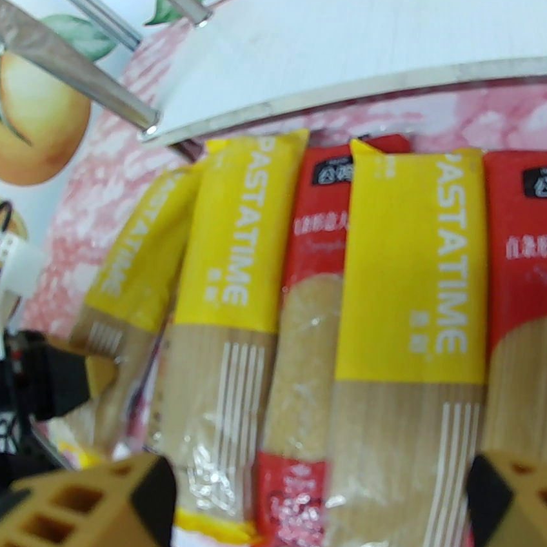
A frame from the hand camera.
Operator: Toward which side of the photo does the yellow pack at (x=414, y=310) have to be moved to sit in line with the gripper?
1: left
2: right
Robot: 1
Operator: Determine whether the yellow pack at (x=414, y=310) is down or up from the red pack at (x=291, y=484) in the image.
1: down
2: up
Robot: 2
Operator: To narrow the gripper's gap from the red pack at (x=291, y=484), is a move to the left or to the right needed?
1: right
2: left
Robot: 2
